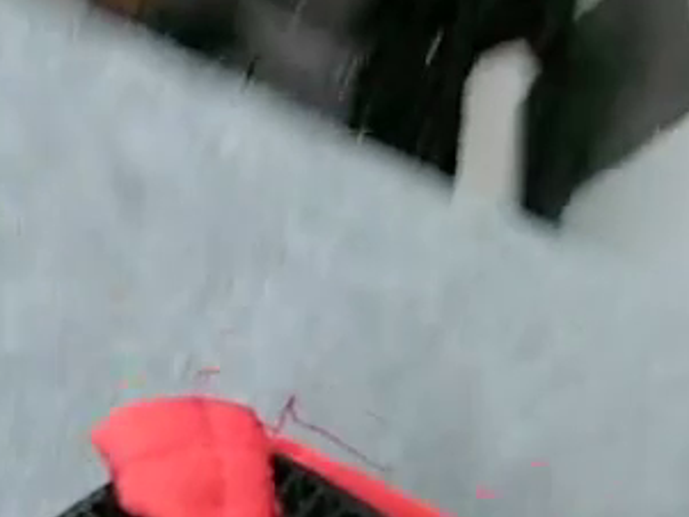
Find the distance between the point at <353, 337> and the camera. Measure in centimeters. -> 45.4 cm
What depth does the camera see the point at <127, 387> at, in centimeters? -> 40.2 cm
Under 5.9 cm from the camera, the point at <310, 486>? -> no
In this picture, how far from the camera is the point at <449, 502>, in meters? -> 0.428 m
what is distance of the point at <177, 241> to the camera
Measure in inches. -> 17.6 in
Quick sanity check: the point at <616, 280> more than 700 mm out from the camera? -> no
